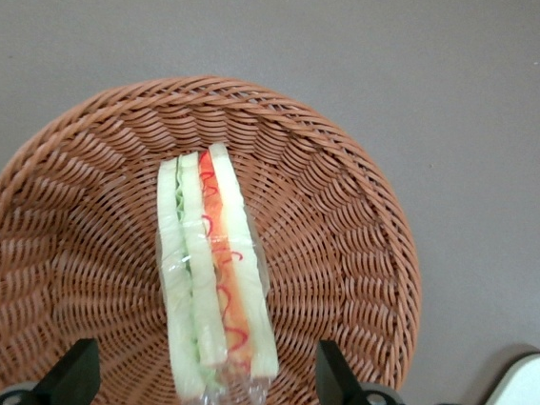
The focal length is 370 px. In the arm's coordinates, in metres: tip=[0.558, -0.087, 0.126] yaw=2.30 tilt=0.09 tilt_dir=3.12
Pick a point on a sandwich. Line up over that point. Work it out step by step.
Sandwich: at (211, 285)
Going straight down, the gripper lands at: (210, 346)
Error right in the picture ~ 0.001 m
Error up in the picture ~ 0.022 m
Picture right, in the arm's axes = (cos(yaw), sin(yaw)) = (cos(2.30), sin(2.30)) = (-0.666, 0.746)
Picture up, in the arm's axes = (-sin(yaw), cos(yaw)) = (-0.746, -0.666)
Move = error right * picture right + error up * picture up = 0.001 * (-0.666, 0.746) + 0.022 * (-0.746, -0.666) = (-0.017, -0.014) m
Target = tip + move = (0.558, -0.087) + (-0.017, -0.014) = (0.541, -0.101) m
Distance to move = sqrt((-0.017)**2 + (-0.014)**2) = 0.022 m
Already lined up (within 0.02 m)? 0.022 >= 0.02, so no
